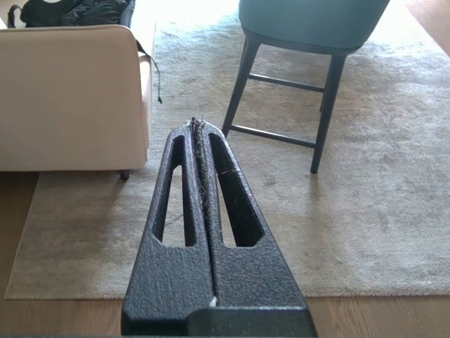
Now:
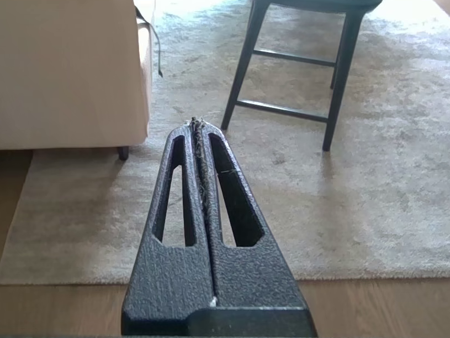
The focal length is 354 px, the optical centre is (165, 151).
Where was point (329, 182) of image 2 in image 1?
[316, 203]
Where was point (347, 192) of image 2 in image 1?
[331, 214]
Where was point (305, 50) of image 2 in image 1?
[297, 72]
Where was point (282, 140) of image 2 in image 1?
[273, 162]
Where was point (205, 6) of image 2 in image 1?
[202, 26]
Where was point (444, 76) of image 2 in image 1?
[427, 101]
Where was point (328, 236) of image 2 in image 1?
[313, 256]
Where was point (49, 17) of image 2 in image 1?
[60, 61]
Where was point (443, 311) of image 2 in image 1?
[415, 327]
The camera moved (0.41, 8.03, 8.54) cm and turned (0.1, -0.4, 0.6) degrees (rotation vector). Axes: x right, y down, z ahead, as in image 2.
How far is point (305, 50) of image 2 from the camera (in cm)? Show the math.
Same point in image 1: (297, 72)
Lens distortion: small
Corrected for the turn = (297, 72) rotated by (-0.1, 0.4, -0.6) degrees = (299, 71)
Parallax in y = 71 - 50 = 21 px
Pixels from centre = 71 - 151 = -80 px
Depth = (focal length * move down - pixels from centre * move ahead) / parallax = (354 * 8.03 - (-80) * 8.54) / 21 = (2842.62 - (-683.2)) / 21 = 3525.82 / 21 = 167.9 cm
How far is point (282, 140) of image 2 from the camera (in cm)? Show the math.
Same point in image 1: (273, 162)
Lens distortion: small
Corrected for the turn = (273, 162) rotated by (-0.1, 0.4, -0.6) degrees = (276, 161)
Parallax in y = 161 - 140 = 21 px
Pixels from centre = 161 - 151 = 10 px
Depth = (focal length * move down - pixels from centre * move ahead) / parallax = (354 * 8.03 - 10 * 8.54) / 21 = (2842.62 - 85.4) / 21 = 2757.22 / 21 = 131.3 cm
